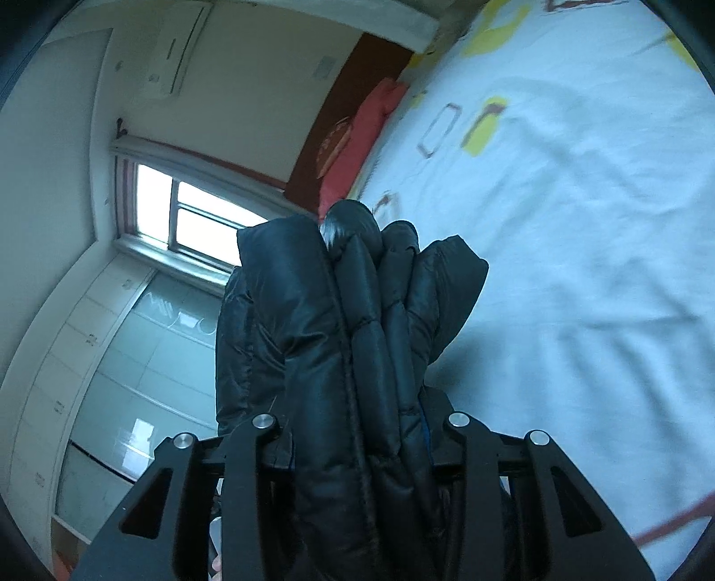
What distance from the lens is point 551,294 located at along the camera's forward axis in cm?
9.9

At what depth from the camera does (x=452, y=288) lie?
111 mm

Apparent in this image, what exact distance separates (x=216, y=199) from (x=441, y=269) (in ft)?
8.501

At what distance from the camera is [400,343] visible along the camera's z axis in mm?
93

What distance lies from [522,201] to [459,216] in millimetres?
70

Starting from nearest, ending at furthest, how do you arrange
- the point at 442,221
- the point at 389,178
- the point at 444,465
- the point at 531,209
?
the point at 444,465
the point at 531,209
the point at 442,221
the point at 389,178

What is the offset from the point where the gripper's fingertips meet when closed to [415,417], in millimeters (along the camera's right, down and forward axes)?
(17, 1, -48)

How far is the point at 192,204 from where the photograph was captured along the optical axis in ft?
7.066

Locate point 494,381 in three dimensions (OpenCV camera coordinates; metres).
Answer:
(0.063, 0.038, 0.115)

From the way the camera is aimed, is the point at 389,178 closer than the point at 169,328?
Yes

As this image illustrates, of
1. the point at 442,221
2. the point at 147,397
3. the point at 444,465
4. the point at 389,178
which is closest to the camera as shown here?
the point at 444,465

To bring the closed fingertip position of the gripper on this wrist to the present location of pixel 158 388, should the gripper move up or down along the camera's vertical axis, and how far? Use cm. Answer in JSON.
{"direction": "down", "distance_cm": 71.7}

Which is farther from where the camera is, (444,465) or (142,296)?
(142,296)

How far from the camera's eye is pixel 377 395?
8.0 cm

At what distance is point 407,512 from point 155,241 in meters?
3.331

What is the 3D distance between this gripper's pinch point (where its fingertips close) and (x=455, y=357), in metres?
0.058

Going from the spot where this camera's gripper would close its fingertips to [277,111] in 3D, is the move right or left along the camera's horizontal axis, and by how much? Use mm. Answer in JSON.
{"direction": "left", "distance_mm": 580}

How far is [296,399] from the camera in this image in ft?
0.261

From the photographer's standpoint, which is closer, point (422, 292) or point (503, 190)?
point (422, 292)

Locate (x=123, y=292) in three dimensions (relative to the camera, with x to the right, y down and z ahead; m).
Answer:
(-2.460, -0.086, 2.072)

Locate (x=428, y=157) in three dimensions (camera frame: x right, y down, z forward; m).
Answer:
(0.091, -0.192, 0.326)

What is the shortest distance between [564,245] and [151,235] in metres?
3.404

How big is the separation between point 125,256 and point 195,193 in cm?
129.1

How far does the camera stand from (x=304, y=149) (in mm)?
1686

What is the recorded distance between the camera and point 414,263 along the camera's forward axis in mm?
114

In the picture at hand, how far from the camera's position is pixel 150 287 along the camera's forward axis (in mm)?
2313

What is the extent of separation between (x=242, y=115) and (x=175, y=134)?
25.23 inches
